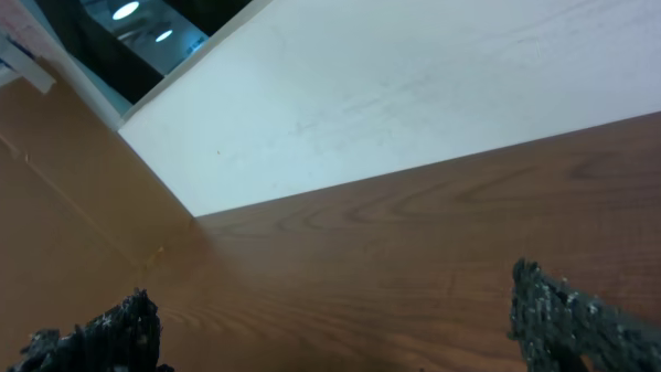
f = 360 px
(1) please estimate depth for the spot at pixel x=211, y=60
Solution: 69.3 centimeters
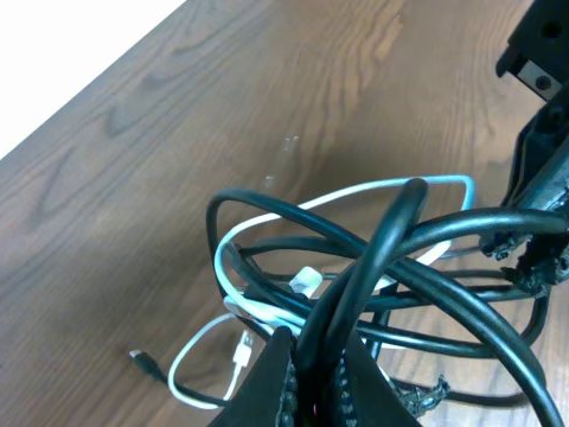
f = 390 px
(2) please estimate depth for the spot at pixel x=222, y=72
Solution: 55.5 centimeters
